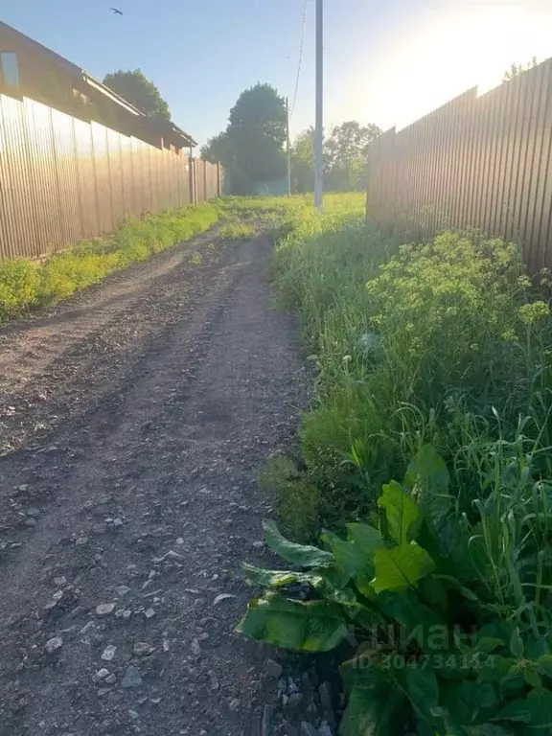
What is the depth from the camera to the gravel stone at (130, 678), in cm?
183.8
